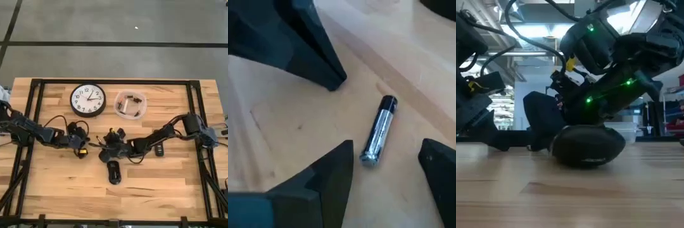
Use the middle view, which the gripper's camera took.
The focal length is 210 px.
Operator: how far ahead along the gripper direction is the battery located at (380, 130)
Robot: about 5 mm
